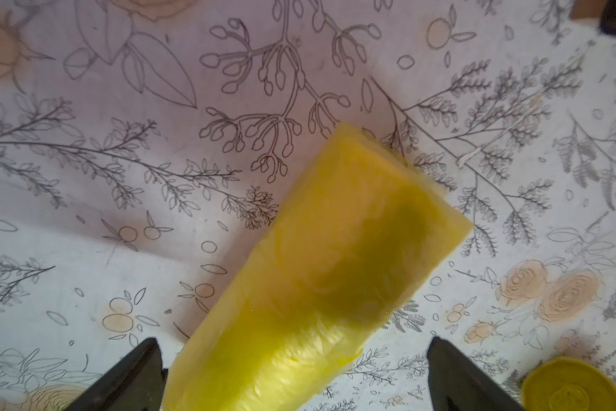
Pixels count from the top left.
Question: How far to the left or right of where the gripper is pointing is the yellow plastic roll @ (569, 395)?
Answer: Maybe 0.168 m to the right.

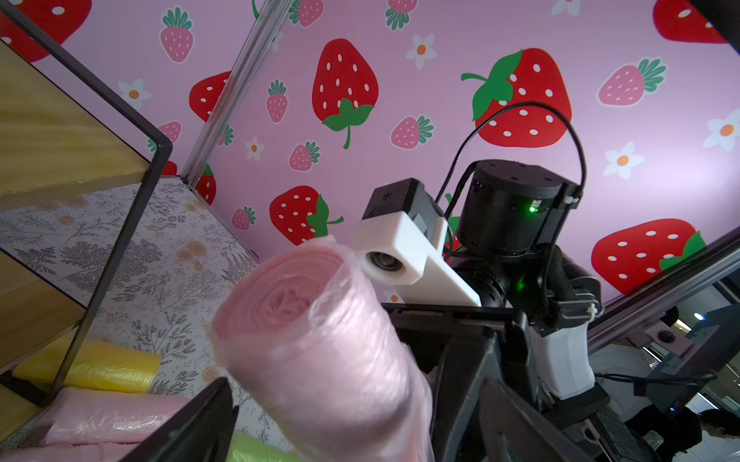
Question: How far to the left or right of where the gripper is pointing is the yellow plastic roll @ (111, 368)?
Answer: Maybe 0.335 m to the left.

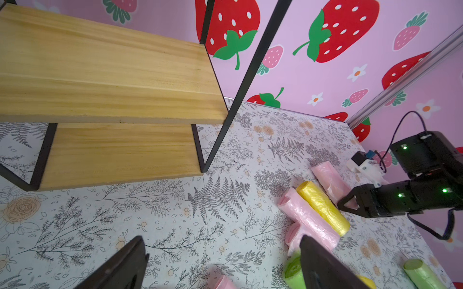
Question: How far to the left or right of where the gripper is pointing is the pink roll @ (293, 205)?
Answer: Maybe 0.153 m to the right.

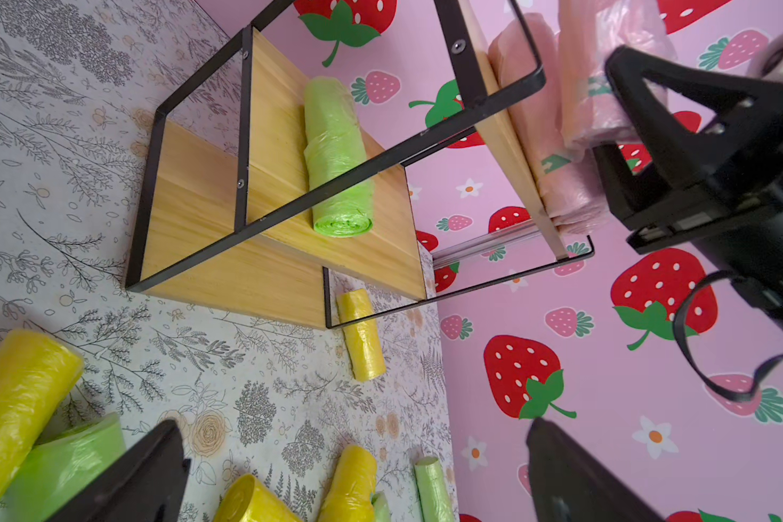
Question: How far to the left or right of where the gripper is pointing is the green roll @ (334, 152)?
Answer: Maybe 0.025 m to the left.

